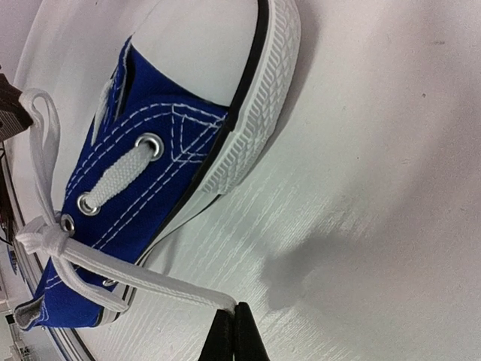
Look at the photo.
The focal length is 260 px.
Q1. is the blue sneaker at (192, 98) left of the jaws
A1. Yes.

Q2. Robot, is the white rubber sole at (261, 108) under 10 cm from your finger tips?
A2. Yes.

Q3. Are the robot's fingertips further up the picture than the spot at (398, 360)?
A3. Yes.

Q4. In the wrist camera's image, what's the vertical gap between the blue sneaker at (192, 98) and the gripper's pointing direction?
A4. Up 7.7 cm.

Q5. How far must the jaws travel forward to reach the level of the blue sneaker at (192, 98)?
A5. About 1.7 cm.

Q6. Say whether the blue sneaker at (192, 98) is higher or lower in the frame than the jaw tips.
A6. Higher.

